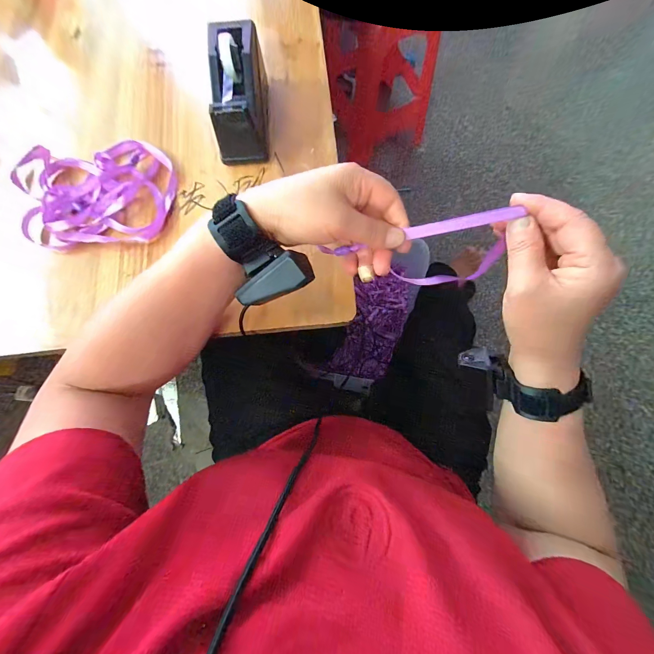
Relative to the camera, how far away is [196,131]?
382mm

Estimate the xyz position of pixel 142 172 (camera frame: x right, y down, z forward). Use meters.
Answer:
(-0.236, -0.198, 0.354)

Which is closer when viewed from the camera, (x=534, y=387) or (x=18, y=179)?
(x=534, y=387)

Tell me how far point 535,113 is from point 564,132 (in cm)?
16.6

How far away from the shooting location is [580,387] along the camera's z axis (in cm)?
22.9

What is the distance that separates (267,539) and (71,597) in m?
0.100

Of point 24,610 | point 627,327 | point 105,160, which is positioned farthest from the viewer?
point 627,327

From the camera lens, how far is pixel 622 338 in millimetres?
1026

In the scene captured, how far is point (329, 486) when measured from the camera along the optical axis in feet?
0.751

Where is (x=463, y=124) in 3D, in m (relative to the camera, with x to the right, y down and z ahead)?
(0.633, -0.941, 1.283)

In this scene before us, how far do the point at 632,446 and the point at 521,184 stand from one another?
43.83 inches

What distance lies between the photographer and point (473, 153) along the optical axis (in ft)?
4.077

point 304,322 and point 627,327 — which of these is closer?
point 304,322

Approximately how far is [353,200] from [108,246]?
309mm

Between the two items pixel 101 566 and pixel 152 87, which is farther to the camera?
pixel 152 87

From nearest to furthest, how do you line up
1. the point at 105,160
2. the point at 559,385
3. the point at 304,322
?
the point at 559,385, the point at 304,322, the point at 105,160

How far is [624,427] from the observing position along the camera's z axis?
0.950 m

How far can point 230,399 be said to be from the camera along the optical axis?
0.649m

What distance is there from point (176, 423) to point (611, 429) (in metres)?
1.546

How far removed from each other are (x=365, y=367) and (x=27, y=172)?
794mm

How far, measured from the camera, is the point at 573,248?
0.193m

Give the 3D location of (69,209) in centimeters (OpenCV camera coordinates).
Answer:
(-31.6, -14.4, 33.8)

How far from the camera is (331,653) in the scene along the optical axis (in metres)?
0.144
